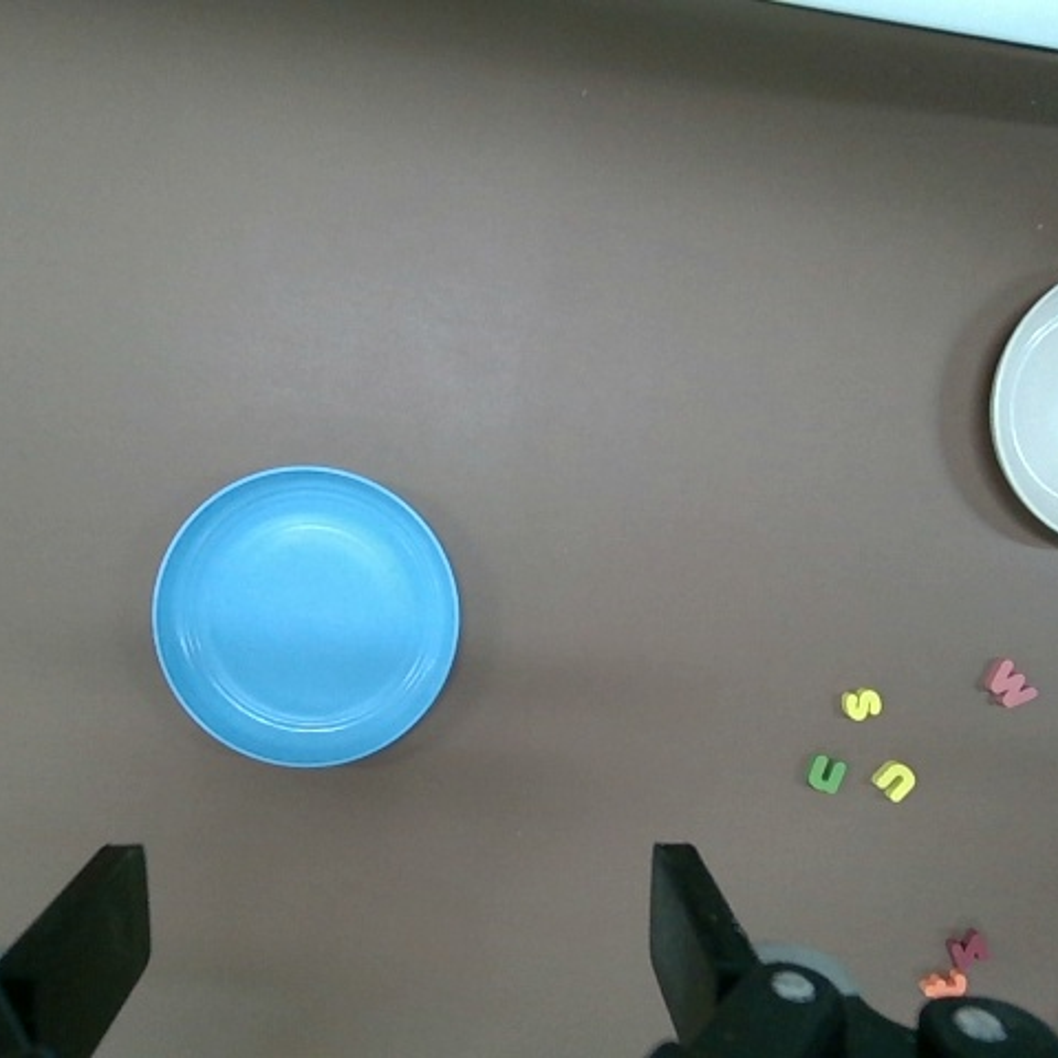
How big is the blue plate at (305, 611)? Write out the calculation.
Real size ≈ 19.7 cm
Opposite edges: (153, 617), (457, 617)
Apparent size = 457 - 153 = 304 px
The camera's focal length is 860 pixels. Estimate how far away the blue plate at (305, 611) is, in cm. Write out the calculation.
Depth = focal length * real size / apparent size = 860 * 19.7 / 304 = 55.7 cm
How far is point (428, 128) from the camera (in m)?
0.558
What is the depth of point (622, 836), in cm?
59.9
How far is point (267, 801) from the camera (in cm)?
58.6
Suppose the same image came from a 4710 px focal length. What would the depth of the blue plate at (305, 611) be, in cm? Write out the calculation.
Depth = focal length * real size / apparent size = 4710 * 19.7 / 304 = 305.2 cm
